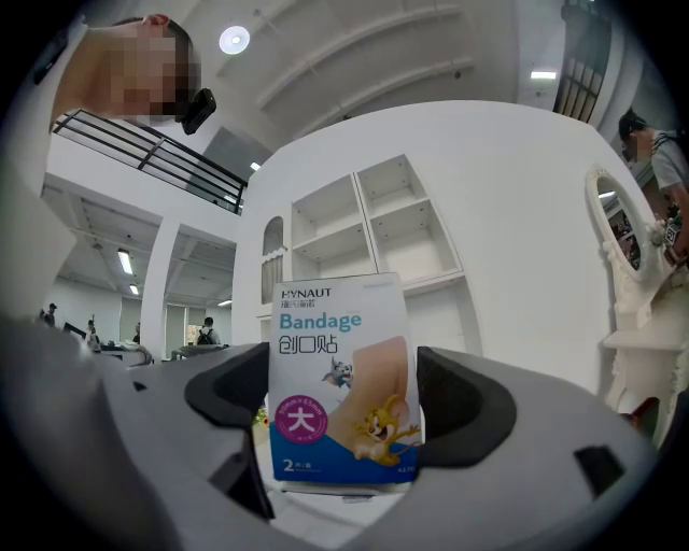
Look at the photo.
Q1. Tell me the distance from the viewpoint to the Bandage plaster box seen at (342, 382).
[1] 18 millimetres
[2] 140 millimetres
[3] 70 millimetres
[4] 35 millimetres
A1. 3

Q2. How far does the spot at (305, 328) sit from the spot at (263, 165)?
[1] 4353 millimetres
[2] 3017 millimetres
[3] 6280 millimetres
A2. 2

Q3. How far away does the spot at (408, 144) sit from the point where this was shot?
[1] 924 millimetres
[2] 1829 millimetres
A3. 1

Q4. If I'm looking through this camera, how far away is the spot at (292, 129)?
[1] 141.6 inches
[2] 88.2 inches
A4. 1

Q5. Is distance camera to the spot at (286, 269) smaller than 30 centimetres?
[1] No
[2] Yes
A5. 1

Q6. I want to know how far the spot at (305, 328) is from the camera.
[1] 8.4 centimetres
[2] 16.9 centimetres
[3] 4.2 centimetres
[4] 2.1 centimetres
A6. 1

